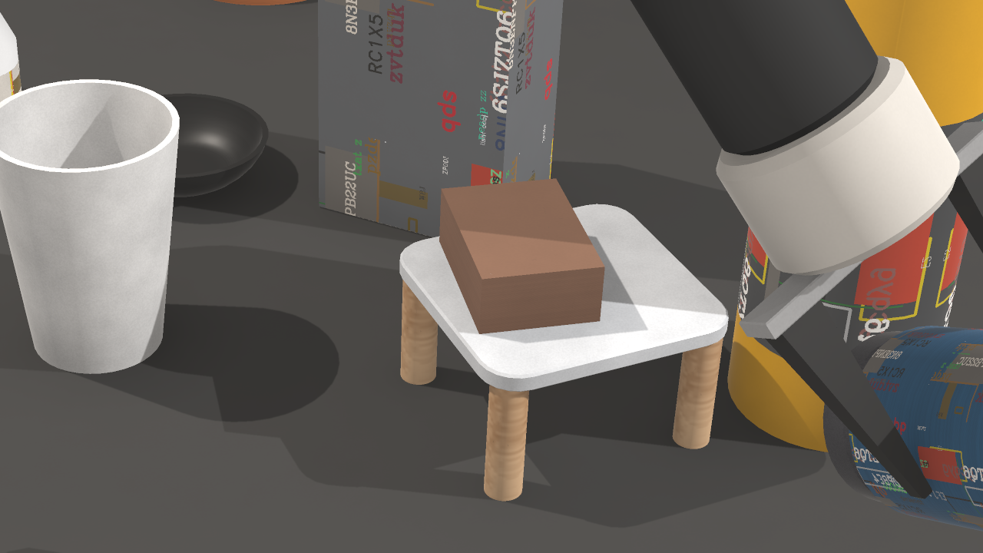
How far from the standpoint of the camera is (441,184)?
90.6 centimetres

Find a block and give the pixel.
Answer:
(520, 256)

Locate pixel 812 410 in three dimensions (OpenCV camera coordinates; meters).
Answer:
(0.133, 0.056, 0.787)

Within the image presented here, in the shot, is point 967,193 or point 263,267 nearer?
point 967,193

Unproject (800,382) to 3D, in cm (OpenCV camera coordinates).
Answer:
(12.8, 4.4, 78.3)

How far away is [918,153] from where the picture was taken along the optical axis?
1.790 feet

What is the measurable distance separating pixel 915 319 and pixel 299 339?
27.0cm

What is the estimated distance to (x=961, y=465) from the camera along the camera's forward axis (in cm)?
56.6

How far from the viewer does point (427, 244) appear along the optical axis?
801 millimetres

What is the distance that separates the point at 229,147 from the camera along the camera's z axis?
0.976 m

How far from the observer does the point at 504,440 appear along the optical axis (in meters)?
0.743

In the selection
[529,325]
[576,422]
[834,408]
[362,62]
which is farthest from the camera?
[362,62]

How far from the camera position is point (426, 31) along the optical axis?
86.7 centimetres

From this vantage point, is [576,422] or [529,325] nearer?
[529,325]

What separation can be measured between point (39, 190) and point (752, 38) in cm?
34.1

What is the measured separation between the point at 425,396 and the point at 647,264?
11.1 cm

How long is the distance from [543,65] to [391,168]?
0.289 feet

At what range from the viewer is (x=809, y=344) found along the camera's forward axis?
56.1 cm
